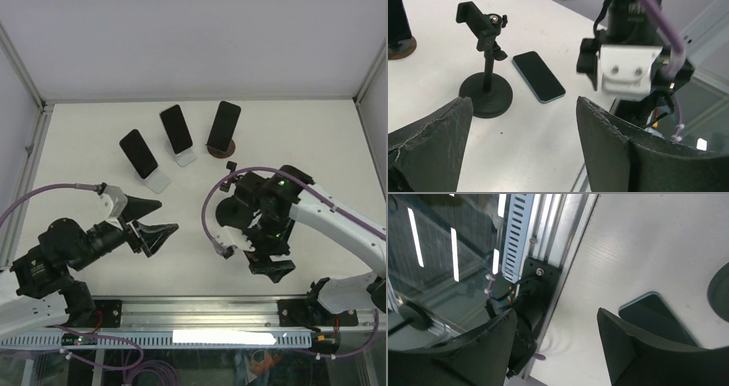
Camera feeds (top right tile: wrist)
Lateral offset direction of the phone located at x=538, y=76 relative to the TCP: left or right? Right.
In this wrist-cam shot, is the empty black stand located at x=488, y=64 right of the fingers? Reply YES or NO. NO.
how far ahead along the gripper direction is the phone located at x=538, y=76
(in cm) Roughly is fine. Around 27 cm.
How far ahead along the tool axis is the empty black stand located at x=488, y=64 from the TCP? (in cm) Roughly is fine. Around 20 cm.
